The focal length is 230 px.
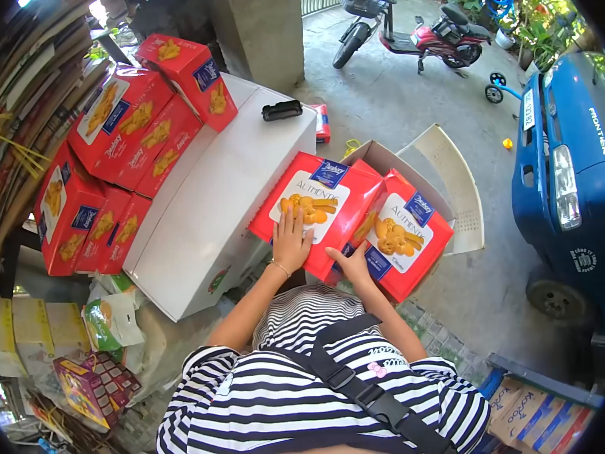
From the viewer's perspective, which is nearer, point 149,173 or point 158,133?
point 158,133

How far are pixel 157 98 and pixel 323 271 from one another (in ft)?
1.808

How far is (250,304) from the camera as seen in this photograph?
42.0 centimetres

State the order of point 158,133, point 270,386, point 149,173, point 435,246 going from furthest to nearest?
point 435,246
point 149,173
point 158,133
point 270,386

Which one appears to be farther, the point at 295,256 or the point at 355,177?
the point at 355,177

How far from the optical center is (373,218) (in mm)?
539

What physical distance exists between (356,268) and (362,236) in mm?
93

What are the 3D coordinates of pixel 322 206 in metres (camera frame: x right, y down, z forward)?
(0.047, -0.048, 0.544)

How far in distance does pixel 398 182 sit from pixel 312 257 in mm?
330

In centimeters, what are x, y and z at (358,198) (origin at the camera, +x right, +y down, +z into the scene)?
(12.7, -6.3, 51.0)

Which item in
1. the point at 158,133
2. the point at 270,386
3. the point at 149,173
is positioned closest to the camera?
the point at 270,386

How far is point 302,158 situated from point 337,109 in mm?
1132

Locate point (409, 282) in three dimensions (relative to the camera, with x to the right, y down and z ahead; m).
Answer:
(0.294, 0.152, 0.576)

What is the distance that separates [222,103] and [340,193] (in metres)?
0.379

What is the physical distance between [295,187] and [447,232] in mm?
455

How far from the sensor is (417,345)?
0.366 metres

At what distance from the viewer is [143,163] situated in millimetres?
484

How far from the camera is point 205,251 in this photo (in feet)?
1.847

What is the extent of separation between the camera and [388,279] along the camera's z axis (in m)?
0.581

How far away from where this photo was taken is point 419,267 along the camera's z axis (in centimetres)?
57.6

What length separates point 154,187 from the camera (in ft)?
1.865

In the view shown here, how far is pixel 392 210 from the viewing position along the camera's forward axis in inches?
23.51
